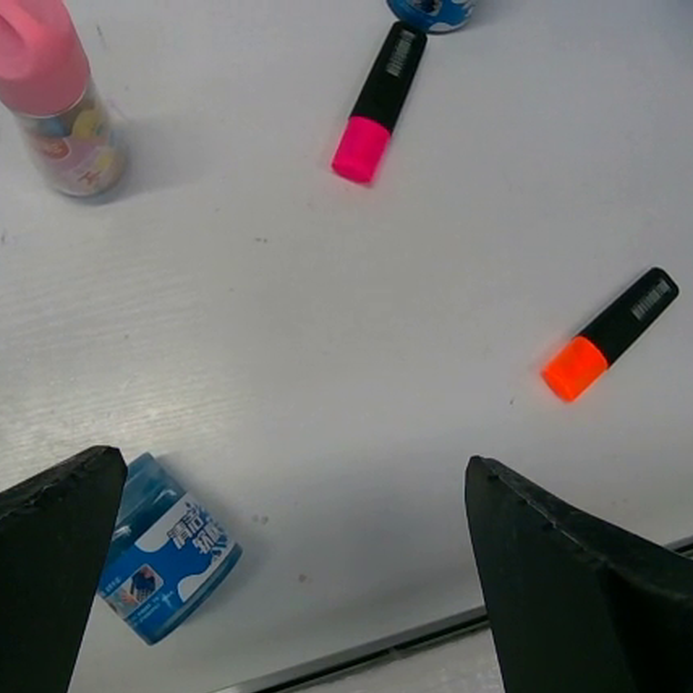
For the blue jar @ x=170, y=554 and the highlighter @ x=595, y=348, whose distance to the camera is larger?
[1] the blue jar [2] the highlighter
-> [2] the highlighter
how wide the highlighter @ x=595, y=348 is?
[1] 53 millimetres [2] 25 millimetres
-> [2] 25 millimetres
Camera distance of the pink-capped bottle?
[1] 412 millimetres [2] 236 millimetres
-> [2] 236 millimetres
